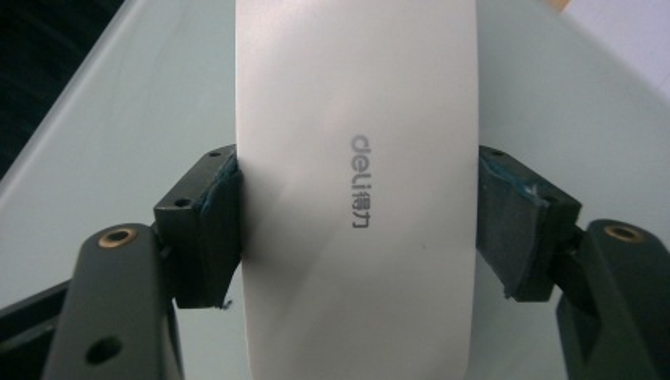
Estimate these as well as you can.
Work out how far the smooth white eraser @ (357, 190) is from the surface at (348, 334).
About 4.3 centimeters, straight-line.
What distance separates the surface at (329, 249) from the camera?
Roughly 9.9 centimeters from the viewpoint.
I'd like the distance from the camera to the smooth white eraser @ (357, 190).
Its depth is about 9.7 centimeters.
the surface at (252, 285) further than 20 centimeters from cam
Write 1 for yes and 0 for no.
0
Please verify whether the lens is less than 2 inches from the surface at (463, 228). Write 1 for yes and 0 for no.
0
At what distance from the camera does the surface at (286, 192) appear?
Approximately 9.8 centimeters.
